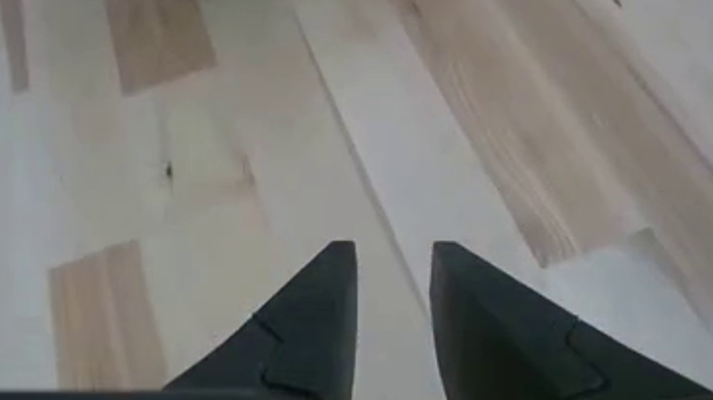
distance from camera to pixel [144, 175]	0.266 m
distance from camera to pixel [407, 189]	0.251 m
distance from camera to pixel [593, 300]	0.225 m
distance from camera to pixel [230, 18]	0.305 m
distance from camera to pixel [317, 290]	0.085 m
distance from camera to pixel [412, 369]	0.220 m
